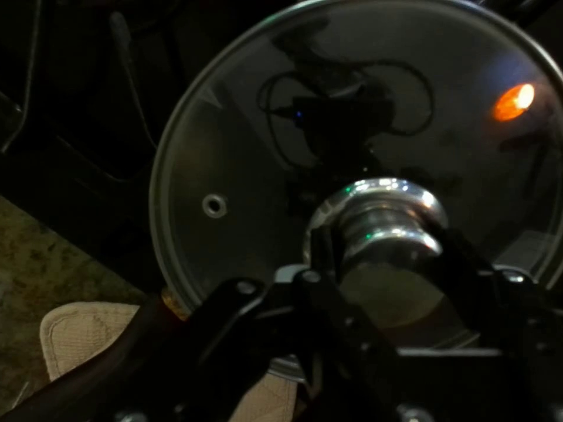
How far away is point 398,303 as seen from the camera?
0.520ft

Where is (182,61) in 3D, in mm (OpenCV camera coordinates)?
(-59, -89, 261)

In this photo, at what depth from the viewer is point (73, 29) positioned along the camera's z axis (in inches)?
10.02

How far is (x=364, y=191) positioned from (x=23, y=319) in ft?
1.02

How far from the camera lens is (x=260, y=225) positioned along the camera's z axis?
0.20 m

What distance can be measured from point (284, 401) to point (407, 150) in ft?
0.94

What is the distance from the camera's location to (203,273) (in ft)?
0.68

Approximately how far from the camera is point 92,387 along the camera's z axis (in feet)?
0.73

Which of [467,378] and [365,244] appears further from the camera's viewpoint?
[365,244]

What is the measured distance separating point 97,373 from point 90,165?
0.12m

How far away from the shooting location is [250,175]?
191 millimetres

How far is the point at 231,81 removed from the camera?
0.17 metres

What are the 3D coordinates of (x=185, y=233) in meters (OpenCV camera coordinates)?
(-0.043, 0.010, 0.198)

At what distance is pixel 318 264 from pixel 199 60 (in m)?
0.18

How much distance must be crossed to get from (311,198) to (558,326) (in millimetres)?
117

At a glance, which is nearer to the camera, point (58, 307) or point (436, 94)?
point (436, 94)

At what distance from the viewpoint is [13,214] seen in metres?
0.31

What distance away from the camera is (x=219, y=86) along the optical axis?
6.81 inches

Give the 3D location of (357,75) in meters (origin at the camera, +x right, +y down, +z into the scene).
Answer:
(0.031, -0.055, 0.174)

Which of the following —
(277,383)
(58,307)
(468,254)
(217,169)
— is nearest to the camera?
(468,254)

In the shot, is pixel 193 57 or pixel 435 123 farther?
pixel 193 57

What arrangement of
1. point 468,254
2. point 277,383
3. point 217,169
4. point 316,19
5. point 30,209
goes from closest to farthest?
point 468,254
point 316,19
point 217,169
point 30,209
point 277,383

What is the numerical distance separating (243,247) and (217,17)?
0.14 meters
